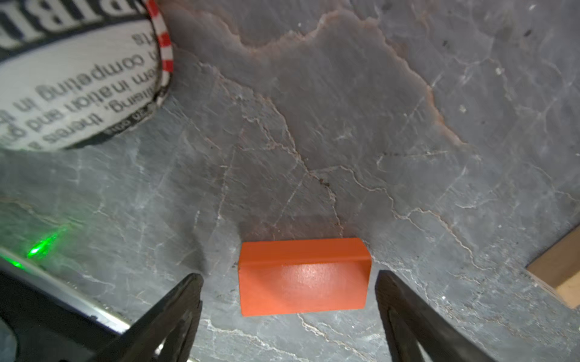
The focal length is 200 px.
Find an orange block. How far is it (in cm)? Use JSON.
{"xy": [297, 275], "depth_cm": 9.1}
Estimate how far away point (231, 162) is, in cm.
8.8
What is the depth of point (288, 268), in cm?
9.0
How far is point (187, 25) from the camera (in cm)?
7.2
